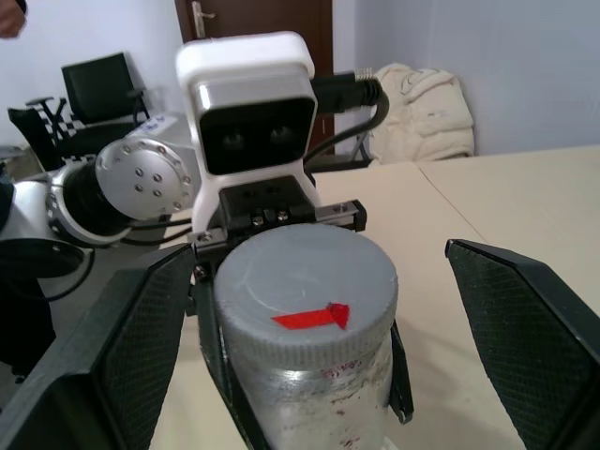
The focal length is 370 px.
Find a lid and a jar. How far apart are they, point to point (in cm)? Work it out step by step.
Lid: pixel (292, 269), depth ≈ 9.2 cm
Jar: pixel (315, 383), depth ≈ 8.2 cm
Gap across the image ≈ 2.5 cm
Depth gap = 9.2 - 8.2 = 1.0 cm
Straight-line distance = sqrt(gap across the image^2 + depth gap^2) = sqrt(2.5^2 + 1.0^2) = 2.7 cm
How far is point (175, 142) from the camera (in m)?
0.23
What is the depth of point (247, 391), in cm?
9.5
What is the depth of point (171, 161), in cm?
23.0
